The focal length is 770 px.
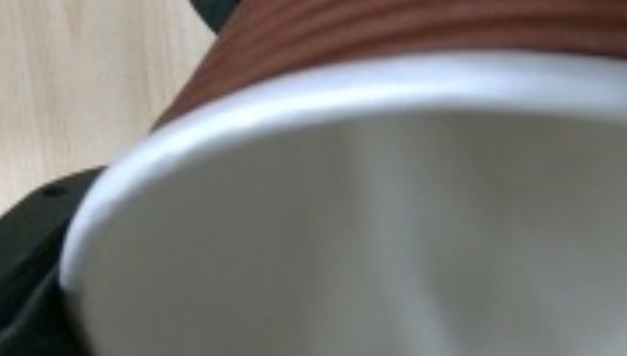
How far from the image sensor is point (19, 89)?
9.42 inches

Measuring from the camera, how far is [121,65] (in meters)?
0.227

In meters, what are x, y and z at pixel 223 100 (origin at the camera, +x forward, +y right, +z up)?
(0.050, -0.006, 0.005)

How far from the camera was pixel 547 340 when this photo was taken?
0.301 ft

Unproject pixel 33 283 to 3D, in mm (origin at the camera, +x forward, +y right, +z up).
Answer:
(70, -24, -9)

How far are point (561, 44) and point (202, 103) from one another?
2.4 centimetres

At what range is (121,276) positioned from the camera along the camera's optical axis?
0.236 feet

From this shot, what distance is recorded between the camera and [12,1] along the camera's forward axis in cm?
23.9

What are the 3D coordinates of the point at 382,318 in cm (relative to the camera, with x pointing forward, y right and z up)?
(9.4, 0.9, -1.7)

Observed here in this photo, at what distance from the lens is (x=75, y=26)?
0.760ft

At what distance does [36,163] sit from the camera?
0.781 feet

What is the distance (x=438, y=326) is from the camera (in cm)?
9.5

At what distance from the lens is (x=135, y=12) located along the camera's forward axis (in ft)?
0.737
